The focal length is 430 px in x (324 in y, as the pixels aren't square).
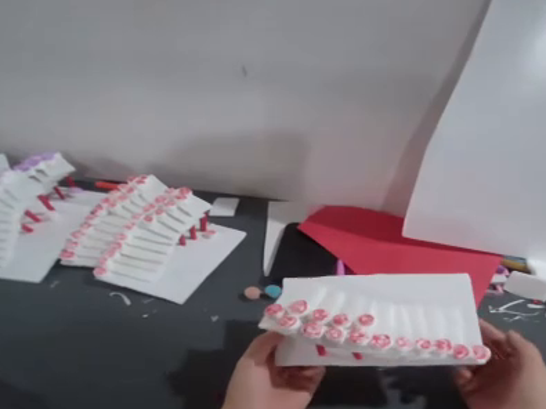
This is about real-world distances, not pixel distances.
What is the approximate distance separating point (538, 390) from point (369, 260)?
32.1cm

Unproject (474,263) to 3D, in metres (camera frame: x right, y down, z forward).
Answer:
(0.282, 0.102, 0.576)

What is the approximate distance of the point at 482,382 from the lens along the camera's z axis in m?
0.350

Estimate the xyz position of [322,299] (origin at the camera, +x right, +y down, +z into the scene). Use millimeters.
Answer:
(40, 102, 351)

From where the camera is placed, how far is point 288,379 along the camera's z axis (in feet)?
1.236

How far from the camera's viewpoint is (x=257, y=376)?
34.4 cm

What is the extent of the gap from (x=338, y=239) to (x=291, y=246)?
0.070m

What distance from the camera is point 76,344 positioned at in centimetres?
49.2

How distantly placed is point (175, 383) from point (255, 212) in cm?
40.9

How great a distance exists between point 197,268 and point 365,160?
0.325m

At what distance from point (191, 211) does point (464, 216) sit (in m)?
0.371

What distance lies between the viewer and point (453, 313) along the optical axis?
0.353 meters

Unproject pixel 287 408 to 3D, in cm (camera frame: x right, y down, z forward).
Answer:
(0.9, 23.4, 34.1)

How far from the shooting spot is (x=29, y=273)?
2.010ft

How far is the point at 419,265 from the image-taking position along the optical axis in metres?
0.578

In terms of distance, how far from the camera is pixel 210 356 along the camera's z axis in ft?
1.517

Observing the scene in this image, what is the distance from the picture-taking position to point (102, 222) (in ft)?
2.227
